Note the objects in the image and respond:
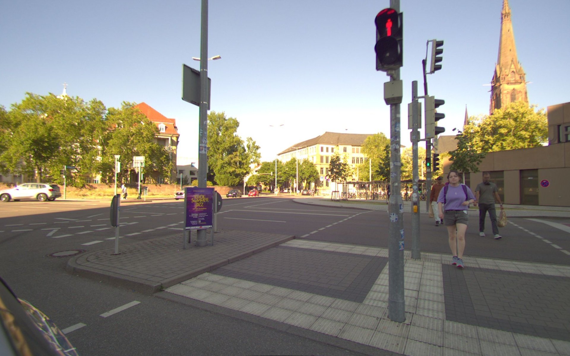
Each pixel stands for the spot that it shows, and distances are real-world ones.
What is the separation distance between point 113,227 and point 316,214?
8718 millimetres

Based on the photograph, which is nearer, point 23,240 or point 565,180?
point 23,240

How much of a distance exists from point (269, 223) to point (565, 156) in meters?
24.0

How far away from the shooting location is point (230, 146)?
260ft

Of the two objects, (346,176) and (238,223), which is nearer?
(238,223)

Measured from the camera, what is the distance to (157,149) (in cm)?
6228

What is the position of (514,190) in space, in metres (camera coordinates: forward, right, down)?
(24.74, 19.57, 1.06)

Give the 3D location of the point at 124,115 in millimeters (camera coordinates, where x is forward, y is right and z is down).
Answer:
(58189, -30633, -11719)

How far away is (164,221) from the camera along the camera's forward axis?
1175 centimetres

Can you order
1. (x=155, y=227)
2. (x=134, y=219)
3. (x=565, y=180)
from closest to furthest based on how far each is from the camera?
(x=155, y=227) → (x=134, y=219) → (x=565, y=180)

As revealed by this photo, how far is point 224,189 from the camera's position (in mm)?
74368

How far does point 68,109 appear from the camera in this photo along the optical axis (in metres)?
55.0

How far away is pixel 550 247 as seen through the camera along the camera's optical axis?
6993 millimetres

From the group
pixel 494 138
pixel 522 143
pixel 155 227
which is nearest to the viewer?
pixel 155 227

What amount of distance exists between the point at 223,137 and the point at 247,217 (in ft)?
226

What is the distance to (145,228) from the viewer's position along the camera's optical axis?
1020cm

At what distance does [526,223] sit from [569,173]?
15676 millimetres

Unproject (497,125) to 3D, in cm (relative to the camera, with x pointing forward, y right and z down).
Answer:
(6423, 4694, -1095)

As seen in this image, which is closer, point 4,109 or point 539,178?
point 539,178

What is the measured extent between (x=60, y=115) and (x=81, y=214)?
6245 centimetres

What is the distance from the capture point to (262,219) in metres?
12.4

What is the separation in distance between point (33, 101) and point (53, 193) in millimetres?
39043

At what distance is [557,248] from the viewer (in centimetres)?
687
